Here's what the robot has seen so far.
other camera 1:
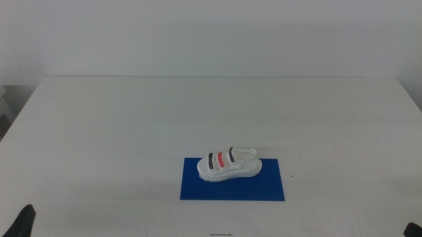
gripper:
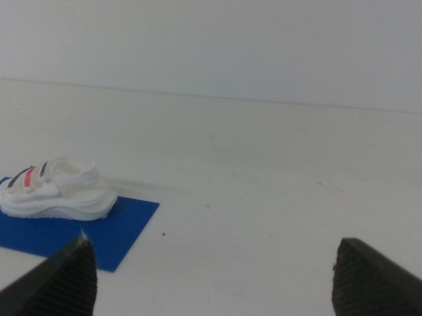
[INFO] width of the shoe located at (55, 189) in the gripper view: 6 cm
